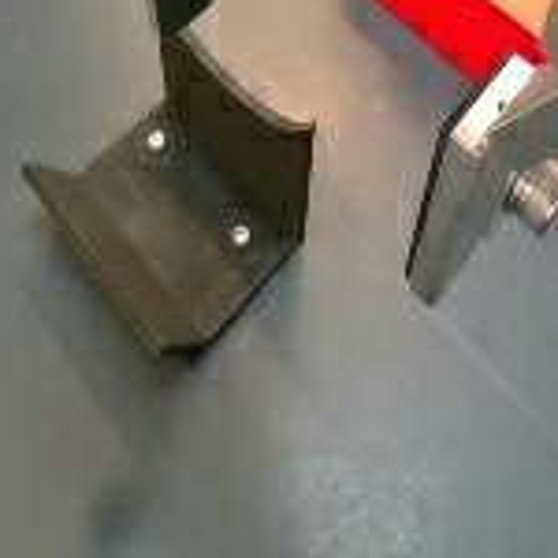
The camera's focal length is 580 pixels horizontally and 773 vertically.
Question: Camera distance of the dark fixture at (x=180, y=221), in m? Digits only.
Answer: 0.339

Question: I want to know how far the point at (x=265, y=299) is from the camera. In m, please. Digits only.
Answer: 0.328

Question: Depth estimate for the point at (x=61, y=169), please. In m, please. Digits only.
Answer: 0.360

Question: Give me the range from the camera to the point at (x=269, y=273). In m, please. Digits only.
Answer: 0.329

Question: distance from the dark fixture at (x=180, y=221) to the point at (x=187, y=262), in m? Digits only.
Answer: 0.022

